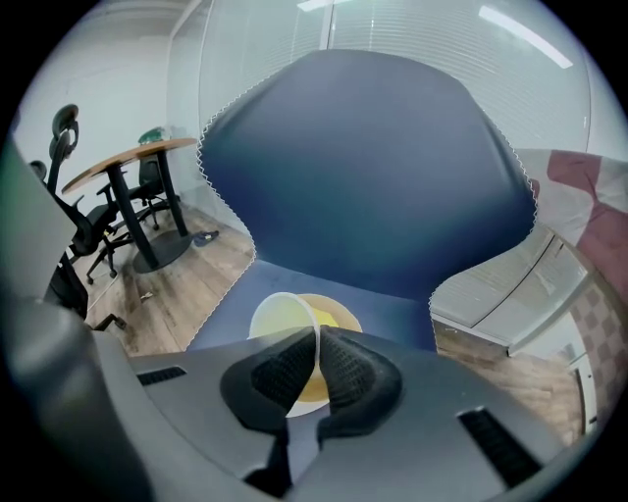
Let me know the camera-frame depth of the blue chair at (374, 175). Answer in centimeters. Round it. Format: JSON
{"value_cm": 17}
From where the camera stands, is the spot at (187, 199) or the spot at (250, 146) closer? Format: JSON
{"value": "spot at (250, 146)"}
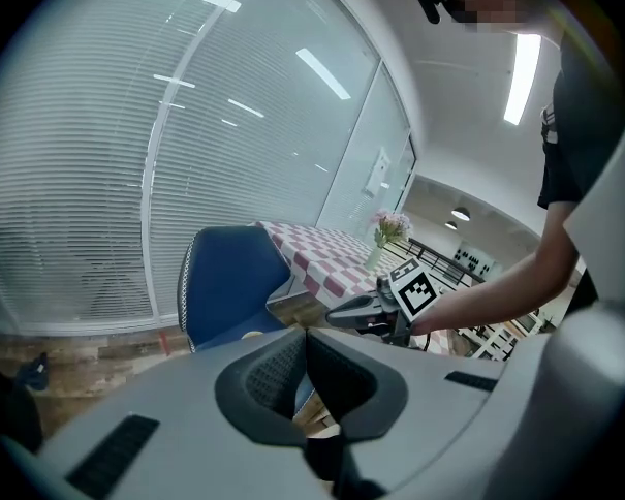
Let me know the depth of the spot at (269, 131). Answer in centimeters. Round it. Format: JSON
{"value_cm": 68}
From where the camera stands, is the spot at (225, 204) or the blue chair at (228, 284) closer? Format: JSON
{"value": "blue chair at (228, 284)"}
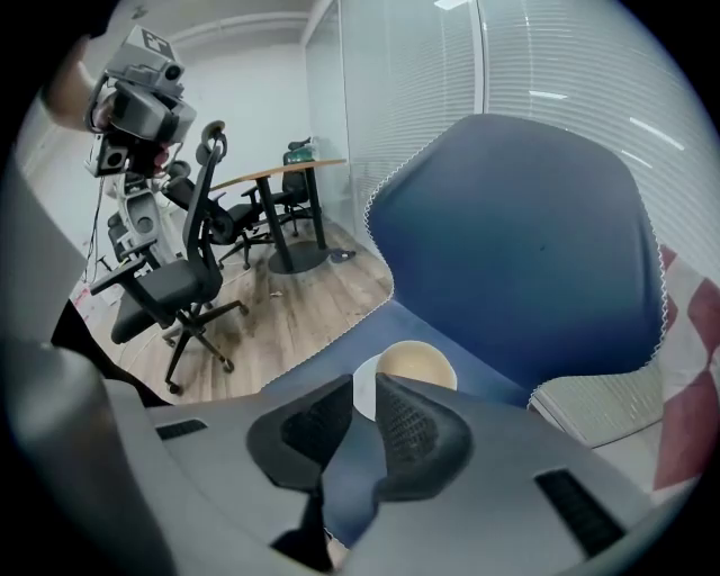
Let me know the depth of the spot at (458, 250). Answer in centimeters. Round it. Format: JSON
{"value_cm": 24}
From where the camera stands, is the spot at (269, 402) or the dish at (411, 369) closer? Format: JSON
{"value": "spot at (269, 402)"}
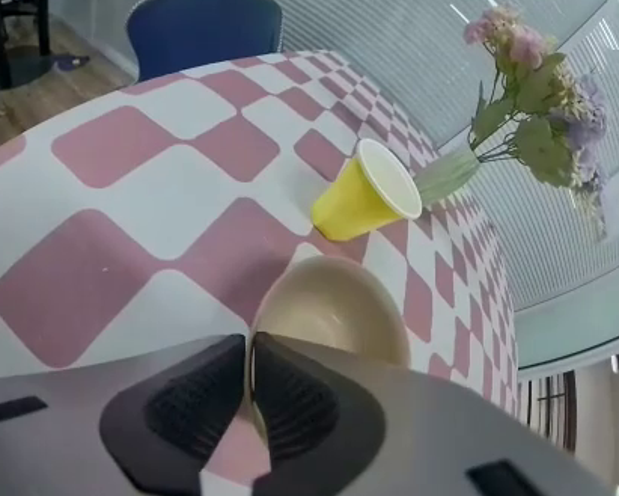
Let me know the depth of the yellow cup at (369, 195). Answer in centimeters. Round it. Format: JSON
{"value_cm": 16}
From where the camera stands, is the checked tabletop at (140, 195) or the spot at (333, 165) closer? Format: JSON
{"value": "checked tabletop at (140, 195)"}
